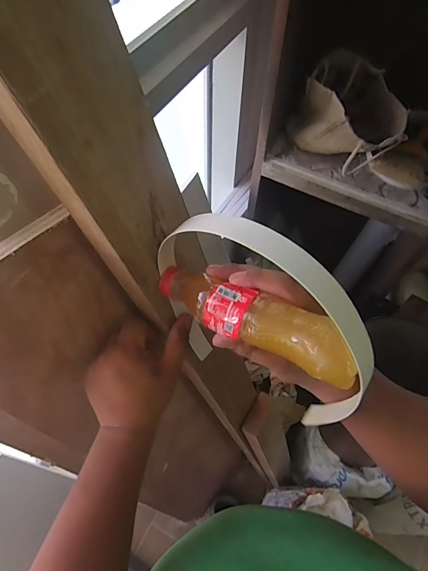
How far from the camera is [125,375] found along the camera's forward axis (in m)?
0.336

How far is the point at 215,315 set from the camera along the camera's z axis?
0.942 feet

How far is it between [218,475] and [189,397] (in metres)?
0.593

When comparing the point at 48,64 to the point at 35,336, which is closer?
the point at 48,64

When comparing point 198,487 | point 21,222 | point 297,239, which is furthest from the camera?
point 297,239

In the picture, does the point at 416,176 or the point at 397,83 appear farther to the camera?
the point at 397,83

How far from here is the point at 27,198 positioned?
298 mm

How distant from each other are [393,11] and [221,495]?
1531 millimetres

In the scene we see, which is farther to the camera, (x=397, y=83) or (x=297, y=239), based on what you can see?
(x=297, y=239)

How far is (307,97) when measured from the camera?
0.755 meters

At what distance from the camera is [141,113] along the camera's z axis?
0.257 meters

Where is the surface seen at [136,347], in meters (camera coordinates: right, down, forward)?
(-0.076, 0.062, 0.351)

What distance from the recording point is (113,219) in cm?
26.8

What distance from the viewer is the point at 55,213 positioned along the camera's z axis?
0.298 meters

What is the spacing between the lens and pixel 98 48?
215 millimetres

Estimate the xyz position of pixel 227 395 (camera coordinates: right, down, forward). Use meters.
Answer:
(0.022, 0.185, 0.596)

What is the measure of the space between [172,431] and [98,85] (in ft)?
1.949

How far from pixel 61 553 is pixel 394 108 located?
897 mm

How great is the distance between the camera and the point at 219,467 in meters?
1.052

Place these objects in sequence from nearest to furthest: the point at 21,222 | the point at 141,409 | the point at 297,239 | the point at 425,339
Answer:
the point at 21,222 < the point at 141,409 < the point at 425,339 < the point at 297,239

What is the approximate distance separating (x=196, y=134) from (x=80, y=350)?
0.887 metres

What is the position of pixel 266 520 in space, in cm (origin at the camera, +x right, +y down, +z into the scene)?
(4.8, 21.2, 31.9)

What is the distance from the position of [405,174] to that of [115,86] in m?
0.708
